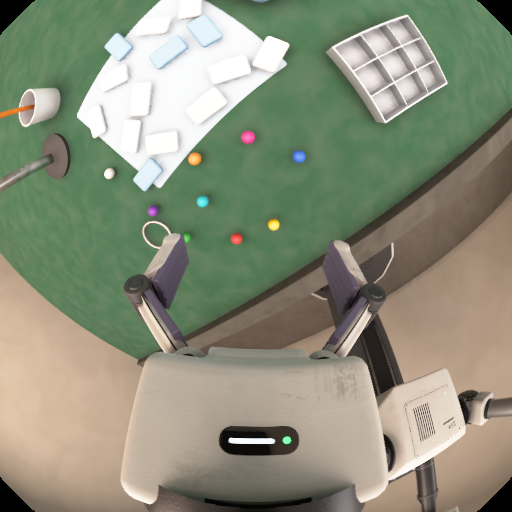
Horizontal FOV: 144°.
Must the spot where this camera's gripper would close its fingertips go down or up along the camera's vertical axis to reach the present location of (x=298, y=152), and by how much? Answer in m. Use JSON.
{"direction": "up", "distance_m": 0.129}

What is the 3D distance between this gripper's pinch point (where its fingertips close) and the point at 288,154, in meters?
0.180

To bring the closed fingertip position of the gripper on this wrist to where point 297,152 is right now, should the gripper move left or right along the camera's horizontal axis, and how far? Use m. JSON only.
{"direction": "right", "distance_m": 0.053}

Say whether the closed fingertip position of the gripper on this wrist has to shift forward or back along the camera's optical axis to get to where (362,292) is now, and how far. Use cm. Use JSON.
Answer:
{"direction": "back", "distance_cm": 4.3}

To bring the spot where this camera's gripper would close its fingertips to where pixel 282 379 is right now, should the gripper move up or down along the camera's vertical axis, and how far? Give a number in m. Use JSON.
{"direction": "down", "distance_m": 0.037}

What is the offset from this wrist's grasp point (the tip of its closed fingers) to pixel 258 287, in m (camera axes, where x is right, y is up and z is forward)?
(0.004, -0.067, 0.269)

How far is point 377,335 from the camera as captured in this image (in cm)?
71.2

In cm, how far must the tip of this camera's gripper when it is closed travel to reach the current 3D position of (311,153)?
19.1

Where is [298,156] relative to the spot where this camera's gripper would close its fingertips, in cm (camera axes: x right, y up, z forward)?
(5.4, 12.3, 9.9)

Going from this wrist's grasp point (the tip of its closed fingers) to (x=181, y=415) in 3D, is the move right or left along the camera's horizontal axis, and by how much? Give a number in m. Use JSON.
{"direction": "left", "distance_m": 0.019}

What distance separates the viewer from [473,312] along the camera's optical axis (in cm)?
83.5

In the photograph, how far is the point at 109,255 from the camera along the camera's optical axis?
14.06 inches

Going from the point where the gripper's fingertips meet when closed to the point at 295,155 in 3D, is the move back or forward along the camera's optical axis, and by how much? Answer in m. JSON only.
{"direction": "forward", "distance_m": 0.100}

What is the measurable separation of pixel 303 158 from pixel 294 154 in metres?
0.013

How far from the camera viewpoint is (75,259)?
1.199ft

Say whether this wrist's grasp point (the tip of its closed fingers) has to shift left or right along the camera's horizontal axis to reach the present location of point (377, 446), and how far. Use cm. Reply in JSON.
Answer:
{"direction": "right", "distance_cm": 3.1}

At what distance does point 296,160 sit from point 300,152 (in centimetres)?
1.2

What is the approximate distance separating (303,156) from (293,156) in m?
0.013

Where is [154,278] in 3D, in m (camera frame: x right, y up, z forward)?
(-0.051, -0.011, 0.094)

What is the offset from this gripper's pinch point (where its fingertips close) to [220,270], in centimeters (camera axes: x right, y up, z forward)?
(-6.7, -3.1, 24.2)
